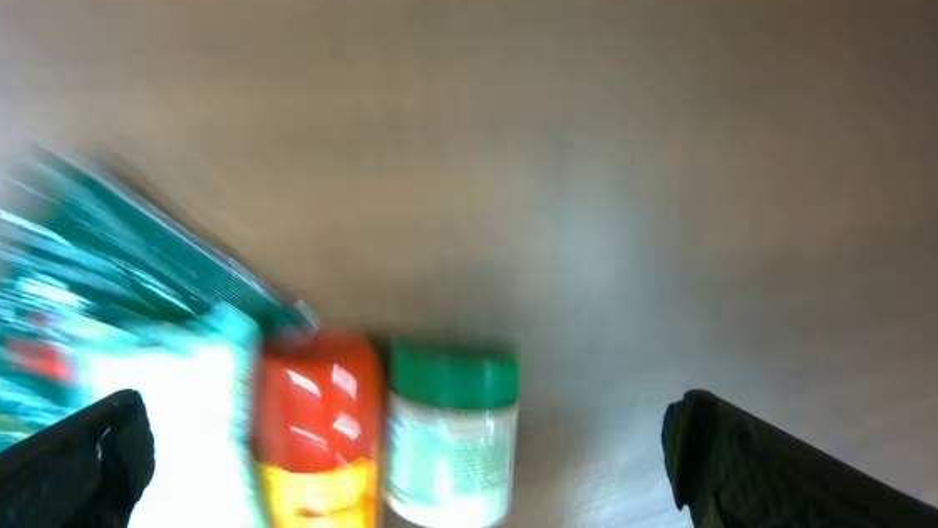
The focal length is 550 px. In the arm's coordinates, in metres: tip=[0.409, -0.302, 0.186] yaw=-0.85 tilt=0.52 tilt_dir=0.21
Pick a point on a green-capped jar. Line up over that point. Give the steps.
Green-capped jar: at (453, 421)
Going straight down, the gripper lands at: (308, 286)
Offset right in the picture ≈ 0.062 m
Offset up in the picture ≈ -0.057 m
Picture right, in the arm's axes = (cos(yaw), sin(yaw)) = (cos(-0.85), sin(-0.85)) = (0.660, -0.751)
Picture up, in the arm's axes = (-sin(yaw), cos(yaw)) = (0.751, 0.660)
Move = offset right × picture right + offset up × picture up = 0.062 × (0.660, -0.751) + (-0.057) × (0.751, 0.660) = (-0.002, -0.084) m
New position = tip + move = (0.409, -0.302) + (-0.002, -0.084) = (0.407, -0.386) m
Length of the move = √((-0.002)² + (-0.084)²) = 0.084 m
Lined up before the move (within 0.02 m)? 0.084 ≥ 0.02, so no
